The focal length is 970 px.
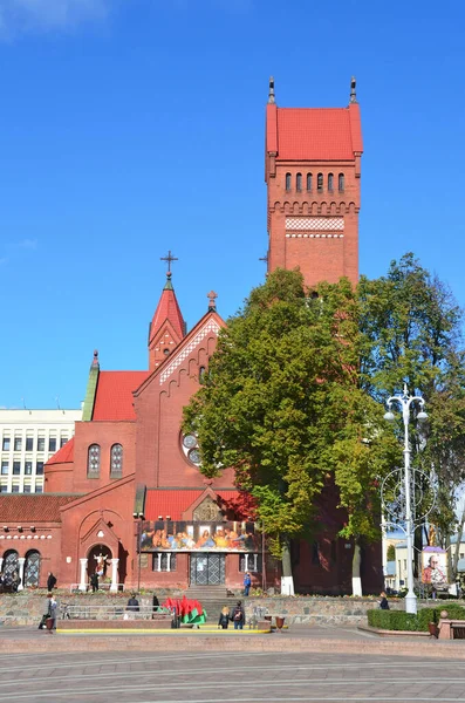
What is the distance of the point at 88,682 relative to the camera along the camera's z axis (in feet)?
74.6

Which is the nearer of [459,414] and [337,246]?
[459,414]

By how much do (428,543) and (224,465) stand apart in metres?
11.8

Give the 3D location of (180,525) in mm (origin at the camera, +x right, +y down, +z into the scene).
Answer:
(-3064, 10342, 57844)

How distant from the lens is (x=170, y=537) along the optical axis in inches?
2274

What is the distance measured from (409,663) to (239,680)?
629 cm

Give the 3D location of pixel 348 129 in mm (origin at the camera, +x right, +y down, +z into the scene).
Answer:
(8053, -15415, 67562)

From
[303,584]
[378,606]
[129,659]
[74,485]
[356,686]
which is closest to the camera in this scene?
[356,686]

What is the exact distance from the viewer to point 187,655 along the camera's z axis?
30031 millimetres

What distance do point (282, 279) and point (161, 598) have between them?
1969cm

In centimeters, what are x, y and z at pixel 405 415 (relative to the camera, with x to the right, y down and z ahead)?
(679, 250, 3812)

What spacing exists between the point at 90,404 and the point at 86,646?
140 feet

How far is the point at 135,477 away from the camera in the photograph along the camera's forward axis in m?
61.2

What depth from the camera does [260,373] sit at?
5338 centimetres

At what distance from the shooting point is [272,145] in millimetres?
66438

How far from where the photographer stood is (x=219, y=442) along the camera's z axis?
53938 millimetres

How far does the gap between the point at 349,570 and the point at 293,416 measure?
13.2m

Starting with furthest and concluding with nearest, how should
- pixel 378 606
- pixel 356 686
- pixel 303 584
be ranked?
1. pixel 303 584
2. pixel 378 606
3. pixel 356 686

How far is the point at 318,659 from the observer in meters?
28.9

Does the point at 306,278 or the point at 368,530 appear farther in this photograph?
the point at 306,278

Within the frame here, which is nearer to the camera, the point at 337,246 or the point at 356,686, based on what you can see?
the point at 356,686

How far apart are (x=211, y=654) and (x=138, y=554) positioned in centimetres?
2796

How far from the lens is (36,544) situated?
2537 inches
